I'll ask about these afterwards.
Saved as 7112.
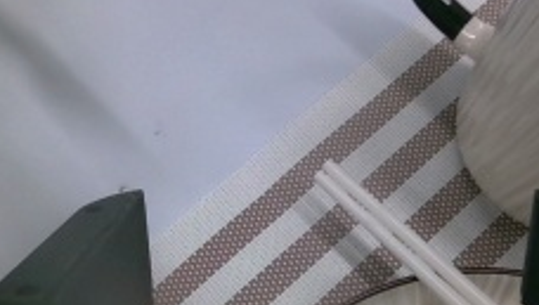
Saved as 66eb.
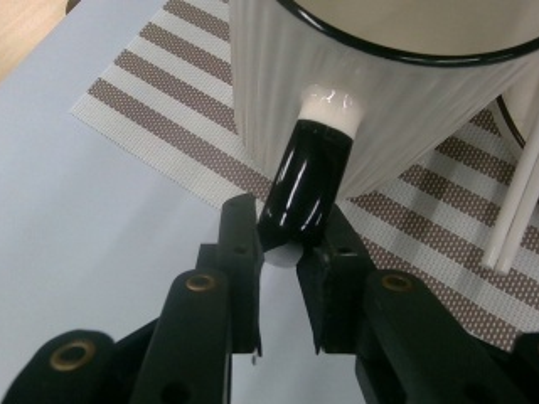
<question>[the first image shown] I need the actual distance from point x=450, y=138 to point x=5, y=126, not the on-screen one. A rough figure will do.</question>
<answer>Around 7 inches, point to point.</answer>
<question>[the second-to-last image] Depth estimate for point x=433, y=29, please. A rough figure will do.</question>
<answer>About 9 inches from the camera.</answer>
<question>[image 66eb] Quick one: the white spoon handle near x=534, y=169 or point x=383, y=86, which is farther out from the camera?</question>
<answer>Probably the white spoon handle near x=534, y=169.</answer>
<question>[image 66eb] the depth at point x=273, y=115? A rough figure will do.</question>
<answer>Close to 4 inches.</answer>
